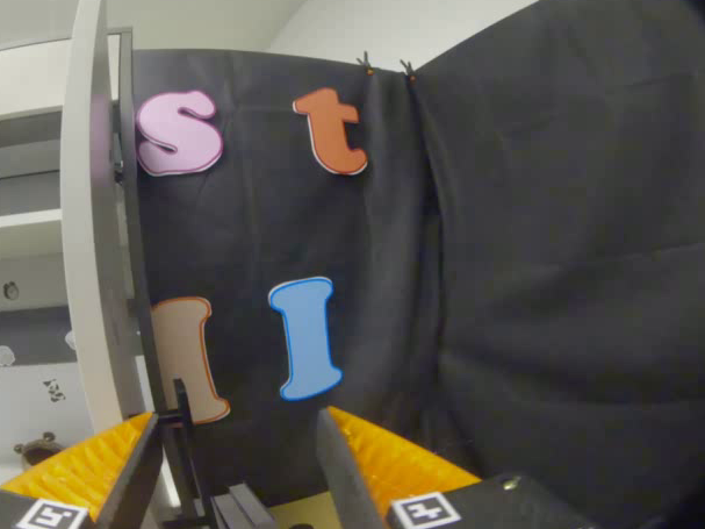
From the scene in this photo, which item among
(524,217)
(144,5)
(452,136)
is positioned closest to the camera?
(524,217)

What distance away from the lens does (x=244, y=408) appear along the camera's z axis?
75.2cm

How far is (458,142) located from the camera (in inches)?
37.13

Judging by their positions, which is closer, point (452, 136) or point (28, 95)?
point (28, 95)

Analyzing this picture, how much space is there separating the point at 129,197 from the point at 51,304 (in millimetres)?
348

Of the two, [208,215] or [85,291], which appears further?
[208,215]

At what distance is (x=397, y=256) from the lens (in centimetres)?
92.5

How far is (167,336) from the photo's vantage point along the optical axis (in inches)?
26.73

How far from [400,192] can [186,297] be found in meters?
0.603

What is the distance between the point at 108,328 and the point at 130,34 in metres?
0.526

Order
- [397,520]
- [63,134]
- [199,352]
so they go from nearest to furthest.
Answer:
[397,520], [63,134], [199,352]

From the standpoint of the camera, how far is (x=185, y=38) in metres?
1.889

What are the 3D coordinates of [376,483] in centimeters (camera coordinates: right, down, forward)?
(1.3, 7.2, 9.4)

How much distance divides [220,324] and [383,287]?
40.3 cm

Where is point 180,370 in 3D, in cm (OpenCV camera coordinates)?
(-34.7, 25.8, 68.8)

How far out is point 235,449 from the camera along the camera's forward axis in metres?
0.734

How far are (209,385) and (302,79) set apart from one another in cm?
90.6

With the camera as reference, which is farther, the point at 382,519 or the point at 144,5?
the point at 144,5

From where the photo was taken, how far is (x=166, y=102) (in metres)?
0.702

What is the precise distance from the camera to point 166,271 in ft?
2.251

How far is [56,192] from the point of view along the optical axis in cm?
50.3

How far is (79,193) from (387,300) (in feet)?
2.695

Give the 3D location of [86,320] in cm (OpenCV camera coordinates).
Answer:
(-11.0, 2.8, 12.6)
